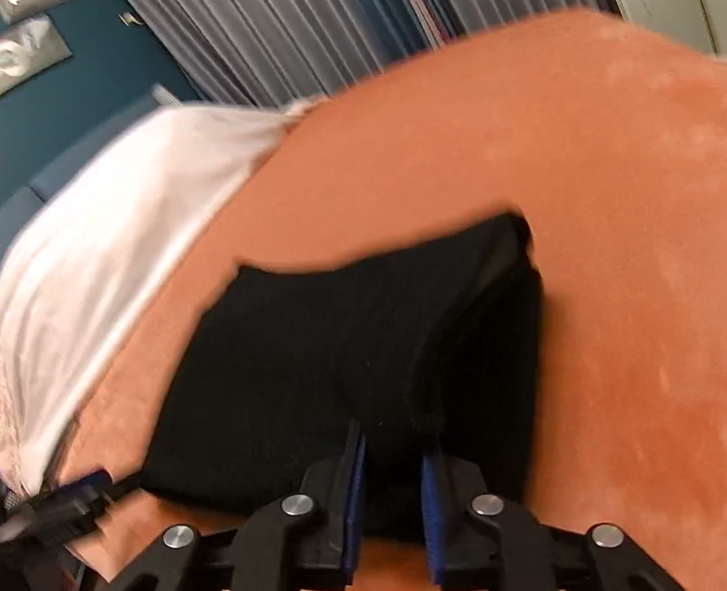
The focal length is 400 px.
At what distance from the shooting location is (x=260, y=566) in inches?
2.40

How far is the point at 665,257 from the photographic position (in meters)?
0.21

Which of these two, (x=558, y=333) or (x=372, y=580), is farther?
(x=558, y=333)

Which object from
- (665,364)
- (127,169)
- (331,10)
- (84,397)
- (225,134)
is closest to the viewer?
(665,364)

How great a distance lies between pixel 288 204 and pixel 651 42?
0.78 m

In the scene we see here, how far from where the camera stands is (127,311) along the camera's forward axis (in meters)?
0.81

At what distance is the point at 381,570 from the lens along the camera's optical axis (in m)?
0.17

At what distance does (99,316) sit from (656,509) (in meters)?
1.01

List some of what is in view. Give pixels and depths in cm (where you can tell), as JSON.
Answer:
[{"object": "bedspread", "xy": [684, 293], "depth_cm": 18.1}, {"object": "black pants", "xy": [331, 358]}]

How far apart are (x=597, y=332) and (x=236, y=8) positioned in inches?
91.29

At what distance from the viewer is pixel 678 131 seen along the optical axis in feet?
0.93

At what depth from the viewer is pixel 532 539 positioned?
0.06m

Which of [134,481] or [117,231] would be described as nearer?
[134,481]

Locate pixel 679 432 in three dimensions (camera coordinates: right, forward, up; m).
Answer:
(0.150, 0.134, -0.063)

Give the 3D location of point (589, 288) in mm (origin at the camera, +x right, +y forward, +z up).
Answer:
(147, 229, 7)

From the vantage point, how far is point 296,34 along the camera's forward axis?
1.73m

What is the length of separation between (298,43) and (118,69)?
3.407ft

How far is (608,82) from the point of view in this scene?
432 mm
